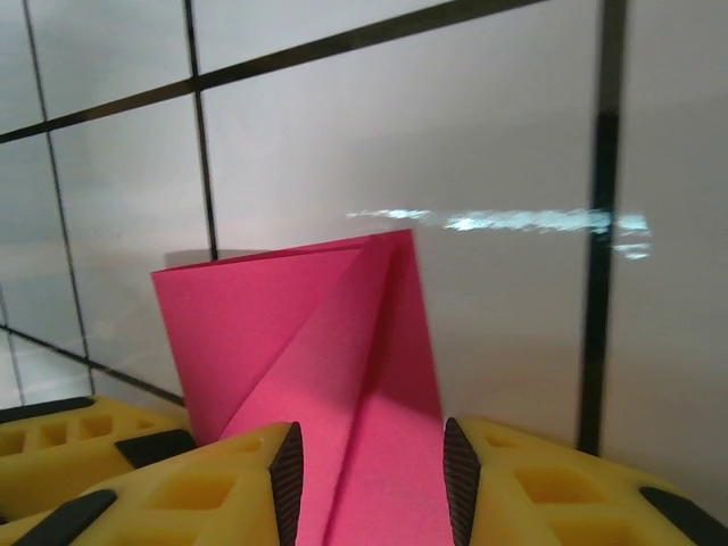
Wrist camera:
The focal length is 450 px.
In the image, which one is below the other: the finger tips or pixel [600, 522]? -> Pixel [600, 522] appears below the finger tips in the image.
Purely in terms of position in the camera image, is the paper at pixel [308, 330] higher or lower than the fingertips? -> The paper at pixel [308, 330] is higher in the camera image.
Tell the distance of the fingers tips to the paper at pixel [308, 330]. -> The fingertips are 3 cm from the paper at pixel [308, 330].
